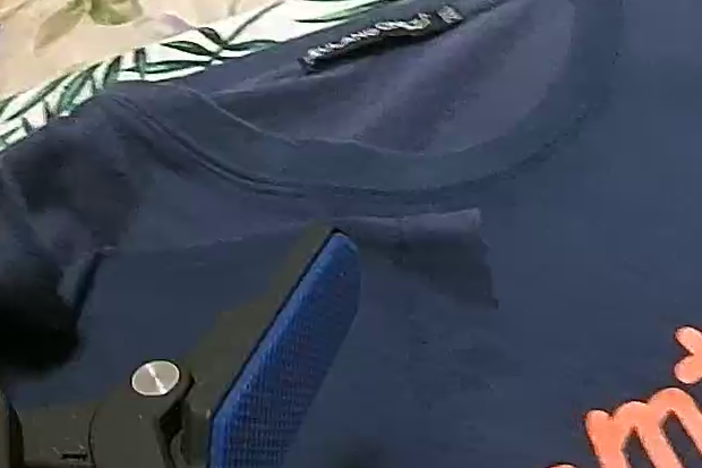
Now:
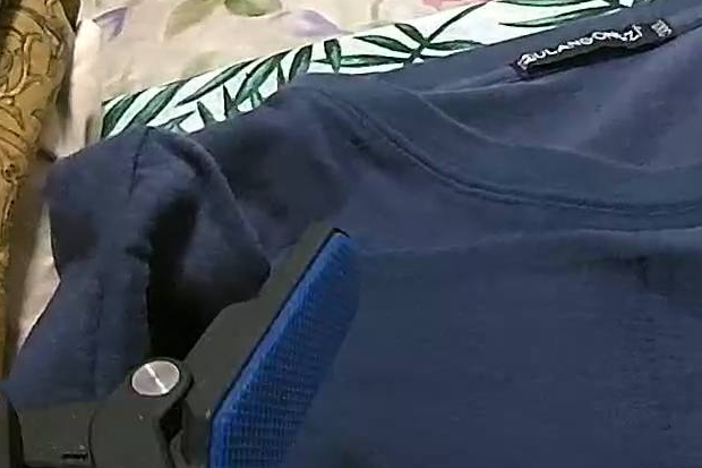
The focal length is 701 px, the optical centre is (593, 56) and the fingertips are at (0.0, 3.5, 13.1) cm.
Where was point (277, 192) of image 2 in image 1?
[78, 196]
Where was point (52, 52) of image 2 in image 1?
out of view
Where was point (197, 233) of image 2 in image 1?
out of view
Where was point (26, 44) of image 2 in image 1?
out of view
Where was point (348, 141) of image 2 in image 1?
[139, 145]
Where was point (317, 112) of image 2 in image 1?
[111, 120]
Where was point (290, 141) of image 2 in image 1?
[85, 148]
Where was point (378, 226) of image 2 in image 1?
[173, 223]
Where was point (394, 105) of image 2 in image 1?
[182, 109]
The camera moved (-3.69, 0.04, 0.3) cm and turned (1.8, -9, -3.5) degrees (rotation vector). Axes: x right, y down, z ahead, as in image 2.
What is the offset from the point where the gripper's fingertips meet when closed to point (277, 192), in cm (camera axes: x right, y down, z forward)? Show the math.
Match in image 1: (78, 196)
Lens distortion: too large to triangulate
Depth ≈ 17.5 cm
Right of the camera ≈ -8.6 cm
Down from the camera ≈ 3.7 cm
Offset = (right, down, depth) − fingertips = (-8.6, 3.7, 17.5) − (0.0, 3.5, 13.1) = (-8.6, 0.2, 4.4) cm
Between the fingers? no
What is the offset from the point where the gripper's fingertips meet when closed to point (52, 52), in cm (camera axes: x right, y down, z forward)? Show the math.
Match in image 1: out of view, so can't triangulate
Depth ≈ 15.1 cm
Right of the camera ≈ -15.0 cm
Down from the camera ≈ -0.1 cm
Offset = (right, down, depth) − fingertips = (-15.0, -0.1, 15.1) − (0.0, 3.5, 13.1) = (-15.0, -3.6, 2.0) cm
Between the fingers? no
